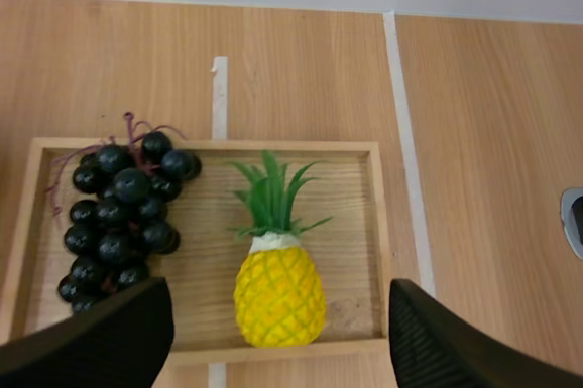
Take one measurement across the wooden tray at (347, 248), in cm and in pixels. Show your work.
Actual size ≈ 15.8 cm
Edges: (269, 142), (269, 358)
Apparent size = 358 − 142 = 216 px
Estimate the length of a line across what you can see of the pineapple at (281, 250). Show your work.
Actual size ≈ 11.4 cm
Edges: (281, 164), (283, 346)
Apparent size = √((283 − 281)² + (346 − 164)²) = 182 px
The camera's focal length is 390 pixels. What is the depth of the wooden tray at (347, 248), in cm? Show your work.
Depth = focal length × actual size / apparent size = 390 × 15.8 / 216 = 28.5 cm
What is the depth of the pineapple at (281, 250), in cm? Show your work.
Depth = focal length × actual size / apparent size = 390 × 11.4 / 182 = 24.4 cm
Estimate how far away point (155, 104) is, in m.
0.331
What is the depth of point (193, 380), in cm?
27.1
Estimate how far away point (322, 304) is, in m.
0.250
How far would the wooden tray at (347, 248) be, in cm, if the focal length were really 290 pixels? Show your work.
Depth = focal length × actual size / apparent size = 290 × 15.8 / 216 = 21.2 cm
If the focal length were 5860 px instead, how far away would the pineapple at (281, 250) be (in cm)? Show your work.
Depth = focal length × actual size / apparent size = 5860 × 11.4 / 182 = 367.1 cm
